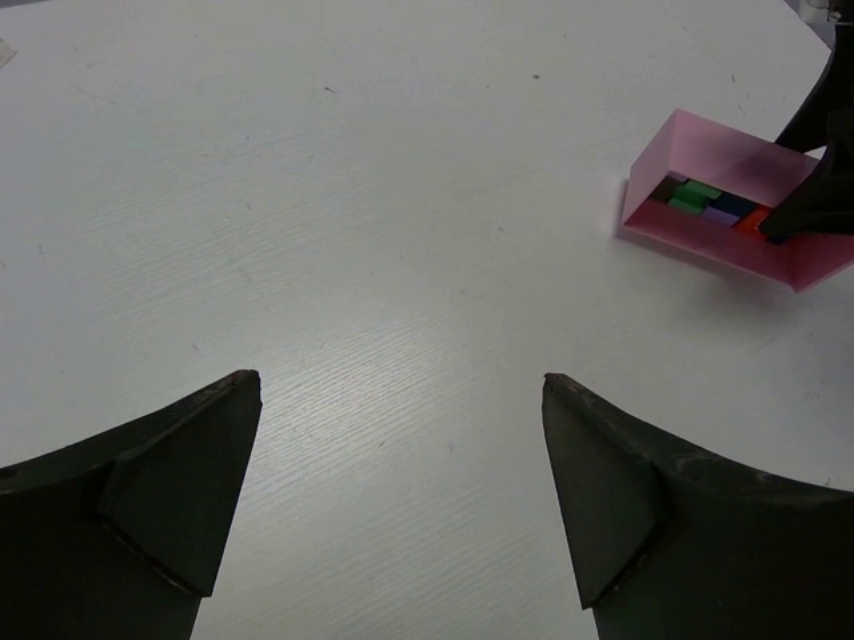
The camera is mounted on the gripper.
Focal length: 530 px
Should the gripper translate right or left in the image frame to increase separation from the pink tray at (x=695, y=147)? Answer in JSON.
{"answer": "left"}
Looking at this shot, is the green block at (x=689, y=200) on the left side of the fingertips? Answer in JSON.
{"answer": false}
